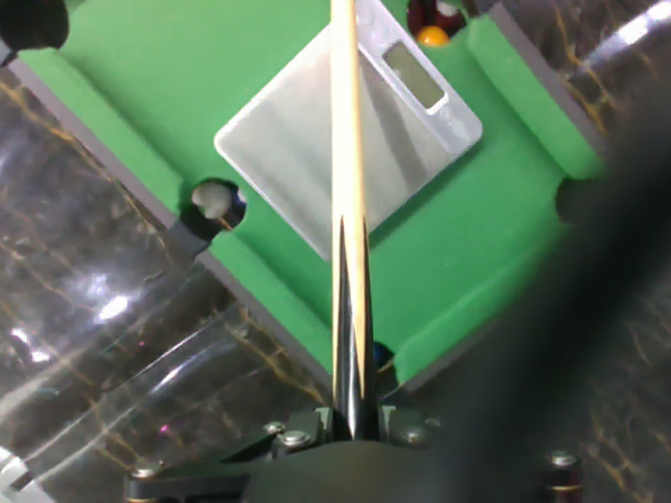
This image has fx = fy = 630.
> Does the gap between the lens and the white ball near column 213, row 200 exceed 20 cm?
Options: Yes | No
Yes
> quick check: the point at column 4, row 197 or the point at column 427, row 66 closer to cam?
Options: the point at column 427, row 66 | the point at column 4, row 197
the point at column 427, row 66
> Measured from the camera, is the point at column 408, row 225 farther than the point at column 77, row 481?
Options: Yes | No
No
> What's the camera's distance to the point at column 58, row 362?
Options: 49.3 cm | 80.3 cm
49.3 cm
> Could you estimate how far the point at column 659, row 474 is from the camera?
Options: 49.4 cm | 27.8 cm
49.4 cm
> The point at column 176, row 362 — depth?
Options: 16.1 cm | 48.8 cm | 23.3 cm | 33.7 cm
48.8 cm
